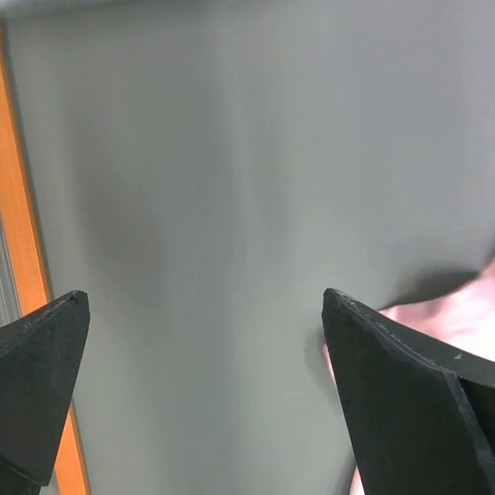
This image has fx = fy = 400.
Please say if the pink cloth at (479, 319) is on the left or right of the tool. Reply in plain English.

The pink cloth at (479, 319) is positioned to the gripper's right.

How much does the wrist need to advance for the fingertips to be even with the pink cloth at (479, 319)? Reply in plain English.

The forward distance from the fingertips along the gripper's pointing direction to the pink cloth at (479, 319) is 5.0 centimeters.

